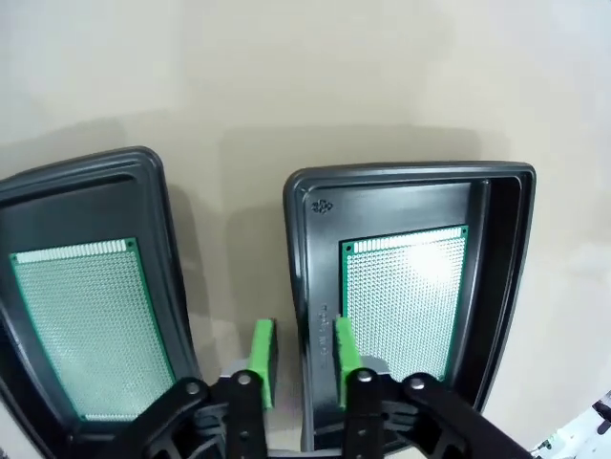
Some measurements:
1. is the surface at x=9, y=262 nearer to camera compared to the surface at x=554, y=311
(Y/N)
Y.
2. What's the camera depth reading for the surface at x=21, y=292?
It's 139 millimeters away.
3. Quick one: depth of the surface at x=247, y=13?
Approximately 130 millimeters.
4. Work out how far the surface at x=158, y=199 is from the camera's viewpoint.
Its depth is about 119 millimeters.
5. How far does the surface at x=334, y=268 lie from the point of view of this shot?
Somewhere near 171 millimeters.
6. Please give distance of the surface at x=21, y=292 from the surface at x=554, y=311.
Roughly 394 millimeters in a straight line.
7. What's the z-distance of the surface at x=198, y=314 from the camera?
The camera is 169 millimeters from the surface at x=198, y=314.
